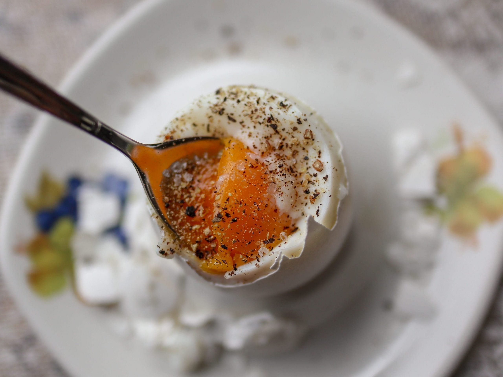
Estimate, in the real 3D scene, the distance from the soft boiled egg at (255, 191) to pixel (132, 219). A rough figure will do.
Approximately 5 cm.
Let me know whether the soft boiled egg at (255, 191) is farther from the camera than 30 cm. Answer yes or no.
No.
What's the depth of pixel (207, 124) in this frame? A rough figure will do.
Approximately 14 cm.
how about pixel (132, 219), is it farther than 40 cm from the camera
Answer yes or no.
No.
